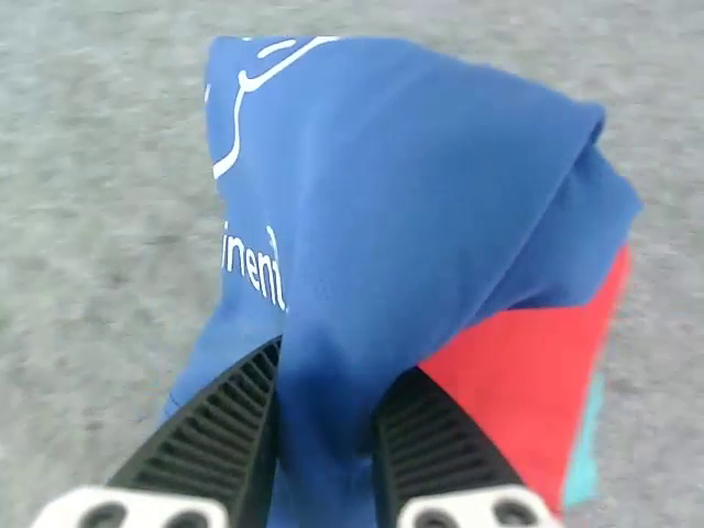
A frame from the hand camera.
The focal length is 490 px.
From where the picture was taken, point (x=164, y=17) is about 28.1cm away.
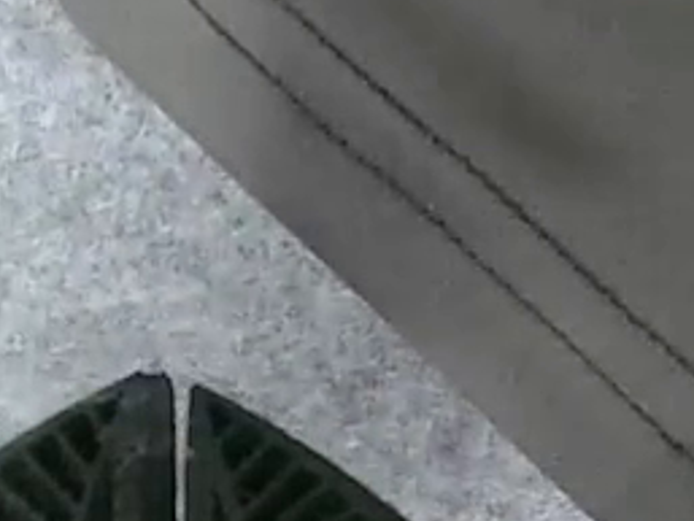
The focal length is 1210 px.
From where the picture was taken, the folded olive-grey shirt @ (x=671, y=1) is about 18.7cm away.
